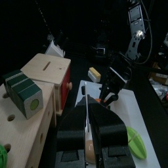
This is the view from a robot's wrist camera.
Operator: The surface at 36,71 is how far from the green block at pixel 23,92? Round it.
Robot: 18 cm
Operator: What's the camera's distance to the surface at 161,55? Round it.
Robot: 77 cm
Operator: Need depth of the green block at pixel 23,92 from the camera. Round it.
Robot: 19 cm
Operator: How far away does the surface at 20,153 sit from the point where this was shot? Round it.
Robot: 16 cm
Operator: Which object, the surface at 130,98 or the surface at 160,142, has more distance to the camera?
Robot: The surface at 130,98
Operator: Estimate the camera's range to the surface at 90,159. Round it.
Robot: 27 cm
Operator: Next, the distance between the surface at 160,142 and the surface at 20,153. Round it.
Robot: 43 cm
Operator: Give the 3D distance separating the surface at 161,55 and the surface at 143,105. Round it.
Robot: 49 cm
